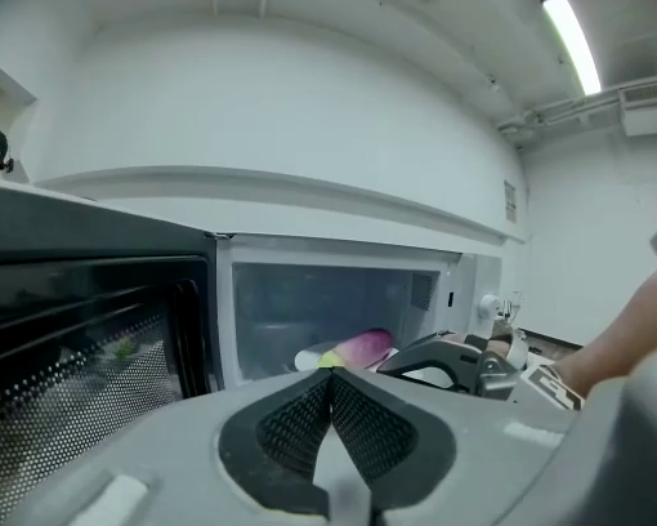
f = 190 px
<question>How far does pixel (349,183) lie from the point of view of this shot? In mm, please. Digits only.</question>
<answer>1271</answer>
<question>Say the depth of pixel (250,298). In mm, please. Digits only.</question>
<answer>437</answer>
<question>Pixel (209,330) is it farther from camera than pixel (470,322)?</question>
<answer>No.</answer>
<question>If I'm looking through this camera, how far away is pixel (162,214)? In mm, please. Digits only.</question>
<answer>1028</answer>
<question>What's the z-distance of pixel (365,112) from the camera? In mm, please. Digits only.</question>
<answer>1291</answer>
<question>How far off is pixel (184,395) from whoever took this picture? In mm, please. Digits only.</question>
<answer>127</answer>
